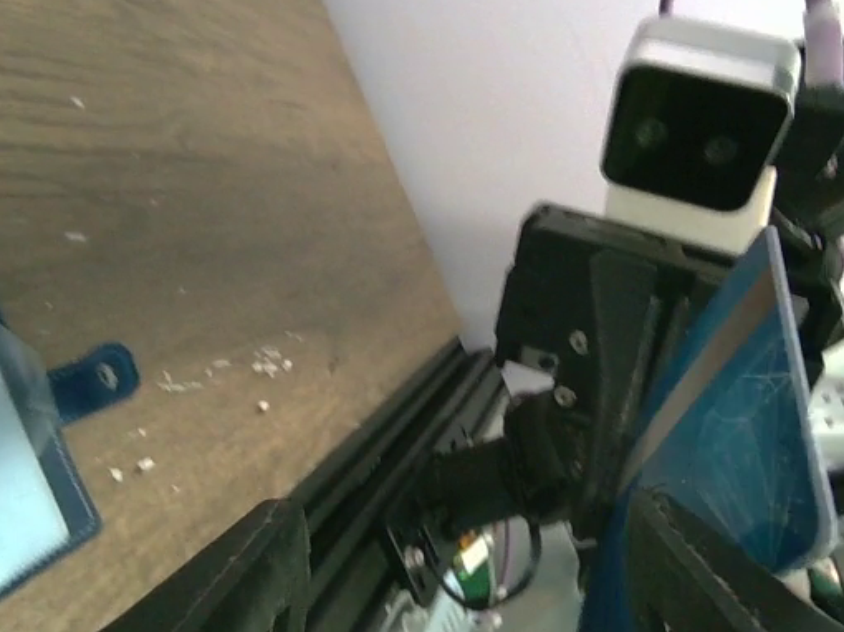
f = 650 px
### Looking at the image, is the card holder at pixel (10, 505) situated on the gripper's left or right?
Left

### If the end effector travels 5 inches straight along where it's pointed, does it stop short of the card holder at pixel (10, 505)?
No

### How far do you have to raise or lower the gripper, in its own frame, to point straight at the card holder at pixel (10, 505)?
Down: 3.1 inches

